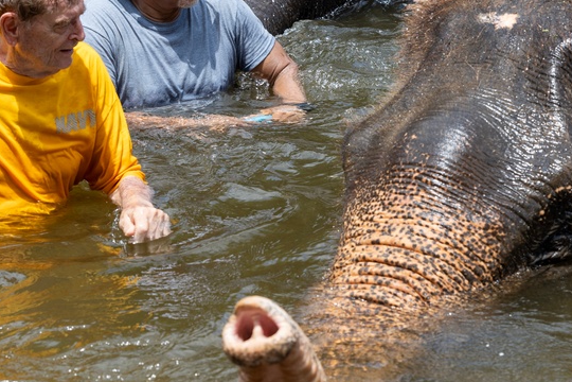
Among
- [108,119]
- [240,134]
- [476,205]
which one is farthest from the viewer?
[240,134]

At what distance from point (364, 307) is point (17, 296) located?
1340mm

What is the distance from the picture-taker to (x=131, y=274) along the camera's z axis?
4403mm

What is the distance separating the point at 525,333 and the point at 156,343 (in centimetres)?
104

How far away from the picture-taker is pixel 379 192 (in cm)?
371

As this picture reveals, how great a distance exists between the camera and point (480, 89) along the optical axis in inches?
151

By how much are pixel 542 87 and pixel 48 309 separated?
5.32 ft

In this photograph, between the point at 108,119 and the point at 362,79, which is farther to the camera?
the point at 362,79

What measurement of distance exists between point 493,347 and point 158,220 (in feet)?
4.23

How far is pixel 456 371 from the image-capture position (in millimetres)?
3462

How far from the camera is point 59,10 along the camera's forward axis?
4228 mm

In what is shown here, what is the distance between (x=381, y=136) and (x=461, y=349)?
0.74m

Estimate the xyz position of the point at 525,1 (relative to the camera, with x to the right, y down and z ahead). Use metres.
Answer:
(0.73, -0.57, 4.03)

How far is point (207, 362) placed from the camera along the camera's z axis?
369 cm

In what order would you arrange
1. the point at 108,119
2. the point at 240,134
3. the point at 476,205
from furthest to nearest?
the point at 240,134
the point at 108,119
the point at 476,205

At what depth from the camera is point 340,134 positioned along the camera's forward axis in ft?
18.8

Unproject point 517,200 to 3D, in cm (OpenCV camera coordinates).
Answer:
(64, 3, 367)

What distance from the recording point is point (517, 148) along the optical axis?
3.72 meters

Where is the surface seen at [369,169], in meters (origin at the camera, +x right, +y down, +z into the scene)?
(0.24, -0.06, 3.87)

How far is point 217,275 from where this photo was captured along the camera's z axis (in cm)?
438

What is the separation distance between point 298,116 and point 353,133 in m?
1.65

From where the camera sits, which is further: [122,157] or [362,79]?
[362,79]
